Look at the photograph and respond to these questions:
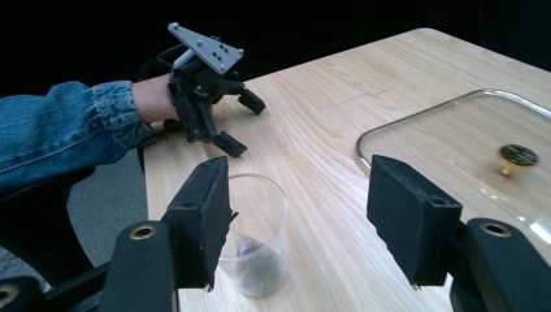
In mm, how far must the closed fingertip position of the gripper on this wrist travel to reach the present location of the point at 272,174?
230

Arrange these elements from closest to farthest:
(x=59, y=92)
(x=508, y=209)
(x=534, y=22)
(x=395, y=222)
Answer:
1. (x=395, y=222)
2. (x=508, y=209)
3. (x=59, y=92)
4. (x=534, y=22)

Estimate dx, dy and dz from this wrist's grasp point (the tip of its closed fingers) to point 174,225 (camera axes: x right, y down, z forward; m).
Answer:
(-0.033, 0.009, -0.043)

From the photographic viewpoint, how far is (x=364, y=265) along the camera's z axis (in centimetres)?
24.9

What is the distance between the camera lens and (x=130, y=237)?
0.063m

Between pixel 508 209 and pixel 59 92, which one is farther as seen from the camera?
pixel 59 92

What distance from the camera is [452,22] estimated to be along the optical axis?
1.364 meters

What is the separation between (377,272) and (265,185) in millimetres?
125

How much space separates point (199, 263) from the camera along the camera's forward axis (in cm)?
7.1

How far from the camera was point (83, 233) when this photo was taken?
3.788 feet

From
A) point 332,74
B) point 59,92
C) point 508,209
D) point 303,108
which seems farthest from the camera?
point 332,74

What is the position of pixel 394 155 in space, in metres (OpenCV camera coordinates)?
(0.145, -0.002, 0.340)

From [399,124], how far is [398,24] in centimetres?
121.5

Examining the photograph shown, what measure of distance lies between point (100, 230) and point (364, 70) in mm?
1182

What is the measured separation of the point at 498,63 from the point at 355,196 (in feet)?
1.233

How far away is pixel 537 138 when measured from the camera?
1.086 feet

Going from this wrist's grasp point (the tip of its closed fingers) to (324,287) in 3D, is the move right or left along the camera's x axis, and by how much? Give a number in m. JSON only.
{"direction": "right", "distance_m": 0.034}

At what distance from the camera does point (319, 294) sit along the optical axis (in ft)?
0.777

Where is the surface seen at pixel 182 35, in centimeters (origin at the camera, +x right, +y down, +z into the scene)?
(-9.8, -13.0, 30.0)

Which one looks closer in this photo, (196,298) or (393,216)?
(393,216)

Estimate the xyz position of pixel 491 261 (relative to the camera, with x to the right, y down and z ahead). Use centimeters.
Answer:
(4.3, 2.1, 5.5)

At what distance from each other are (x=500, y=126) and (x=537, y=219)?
139mm

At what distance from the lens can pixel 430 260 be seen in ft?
0.240

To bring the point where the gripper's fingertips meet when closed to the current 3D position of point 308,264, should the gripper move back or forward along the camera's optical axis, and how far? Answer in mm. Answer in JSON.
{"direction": "forward", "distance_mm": 144}

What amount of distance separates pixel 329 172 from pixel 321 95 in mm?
166

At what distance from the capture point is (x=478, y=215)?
27.0 cm

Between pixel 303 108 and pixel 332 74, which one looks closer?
pixel 303 108
